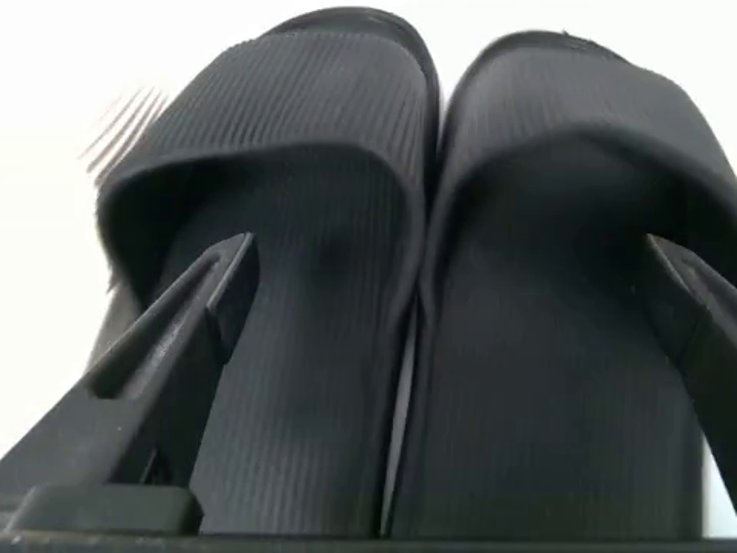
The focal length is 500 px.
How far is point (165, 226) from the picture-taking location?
17.0cm

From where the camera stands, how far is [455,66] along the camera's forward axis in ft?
0.89

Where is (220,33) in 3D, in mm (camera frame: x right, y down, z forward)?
(-80, -132, 279)

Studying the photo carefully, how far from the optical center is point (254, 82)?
0.17 metres

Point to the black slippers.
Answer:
(433, 231)

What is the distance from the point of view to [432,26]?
0.934ft

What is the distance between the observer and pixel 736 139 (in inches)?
9.40

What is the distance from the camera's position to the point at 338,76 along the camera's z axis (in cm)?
16.9

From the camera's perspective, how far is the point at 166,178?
0.16 m

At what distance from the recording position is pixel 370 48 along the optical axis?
0.596ft

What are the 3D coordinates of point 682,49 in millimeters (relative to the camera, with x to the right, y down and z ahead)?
(177, -129, 266)
